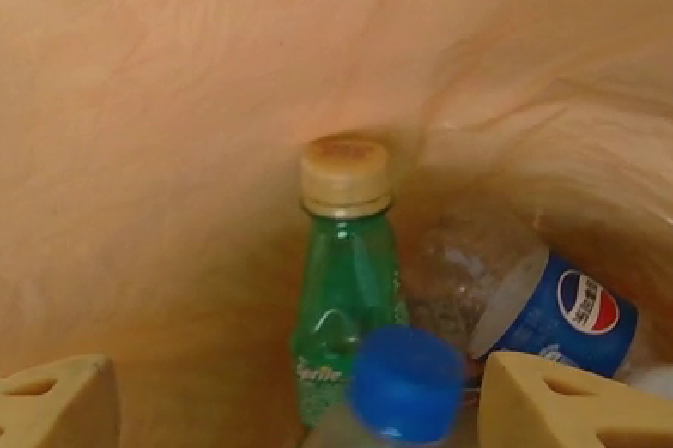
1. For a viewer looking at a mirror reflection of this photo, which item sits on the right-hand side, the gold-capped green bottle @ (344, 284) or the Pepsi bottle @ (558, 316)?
The gold-capped green bottle.
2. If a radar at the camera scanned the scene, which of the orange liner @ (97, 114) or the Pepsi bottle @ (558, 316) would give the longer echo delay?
The Pepsi bottle.
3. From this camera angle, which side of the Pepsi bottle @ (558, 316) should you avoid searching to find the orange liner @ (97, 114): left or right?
Right.
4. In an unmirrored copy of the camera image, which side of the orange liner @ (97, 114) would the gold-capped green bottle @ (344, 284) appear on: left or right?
Right.
